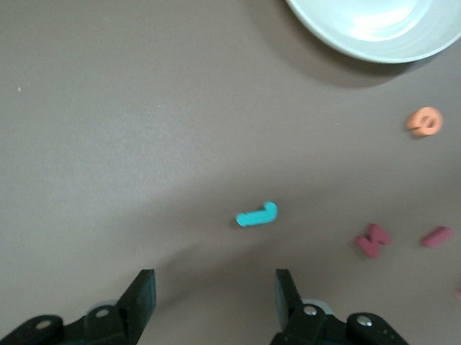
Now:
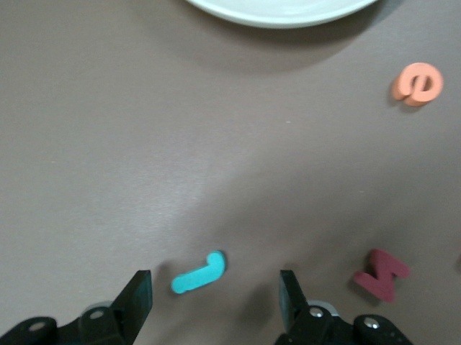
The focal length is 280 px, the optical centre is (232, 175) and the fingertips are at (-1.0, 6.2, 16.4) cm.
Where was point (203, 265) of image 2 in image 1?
[261, 209]
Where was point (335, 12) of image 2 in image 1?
[385, 59]
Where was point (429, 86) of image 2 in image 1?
[432, 125]
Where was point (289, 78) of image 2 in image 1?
[343, 93]
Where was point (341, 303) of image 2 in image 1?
[343, 254]
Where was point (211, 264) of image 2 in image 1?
[267, 210]
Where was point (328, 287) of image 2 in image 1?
[336, 242]
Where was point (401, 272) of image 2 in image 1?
[386, 241]
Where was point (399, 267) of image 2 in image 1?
[385, 237]
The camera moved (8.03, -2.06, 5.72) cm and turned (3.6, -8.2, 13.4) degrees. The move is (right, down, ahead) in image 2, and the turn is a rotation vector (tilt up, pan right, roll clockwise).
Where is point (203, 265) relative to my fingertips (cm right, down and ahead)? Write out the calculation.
Same point in image 1: (261, 209)
Lens distortion: small
With the camera's turn undone = (261, 209) rotated by (-3.6, 8.2, -13.4) degrees = (312, 215)
Shift in x = 312 - 203 = 109 px
Pixels from centre = 312 - 232 = 80 px
Depth = (focal length * move right - pixels from centre * move ahead) / shift = (280 * 8.03 - 80 * 5.72) / 109 = (2248.4 - 457.6) / 109 = 1790.8 / 109 = 16.4 cm
Right of the camera = (x - centre x) * depth / focal length = (203 - 232) * 16.4 / 280 = -1.7 cm
Down from the camera = (y - centre y) * depth / focal length = (265 - 175) * 16.4 / 280 = 5.3 cm
Offset = (right, down, depth) - fingertips = (-1.7, 5.3, 16.4) - (-1.0, 6.2, 16.4) = (-0.7, -0.9, 0.0) cm
If I closed now, would that point be between the fingertips? yes
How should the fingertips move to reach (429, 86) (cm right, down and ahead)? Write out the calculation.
Same point in image 1: (432, 125)
Lens distortion: small
With the camera's turn undone = (432, 125) rotated by (-3.6, 8.2, -13.4) degrees = (478, 84)
Shift in x = 478 - 429 = 49 px
Pixels from centre = 478 - 232 = 246 px
Depth = (focal length * move right - pixels from centre * move ahead) / shift = (280 * 8.03 - 246 * 5.72) / 49 = (2248.4 - 1407.12) / 49 = 841.28 / 49 = 17.2 cm
Right of the camera ≈ 12.3 cm
Down from the camera ≈ -5.5 cm
Offset = (right, down, depth) - fingertips = (12.3, -5.5, 17.2) - (-1.0, 6.2, 16.4) = (13.3, -11.7, 0.8) cm
If I closed now, would that point be between the fingertips? no
